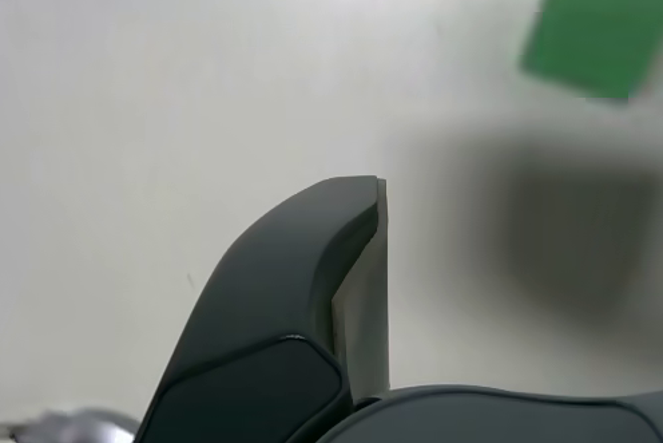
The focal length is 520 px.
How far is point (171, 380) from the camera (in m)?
0.07
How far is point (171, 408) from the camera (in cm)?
6.9
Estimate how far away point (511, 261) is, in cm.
25.7
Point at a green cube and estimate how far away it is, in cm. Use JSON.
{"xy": [602, 23], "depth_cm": 20.0}
